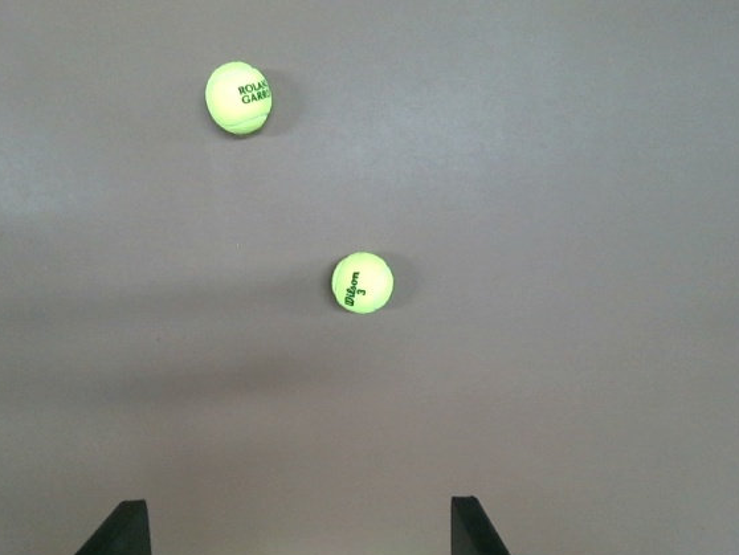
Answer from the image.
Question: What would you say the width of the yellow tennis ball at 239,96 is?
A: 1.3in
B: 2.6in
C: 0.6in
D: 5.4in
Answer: B

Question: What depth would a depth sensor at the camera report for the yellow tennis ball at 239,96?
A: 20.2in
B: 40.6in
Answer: A

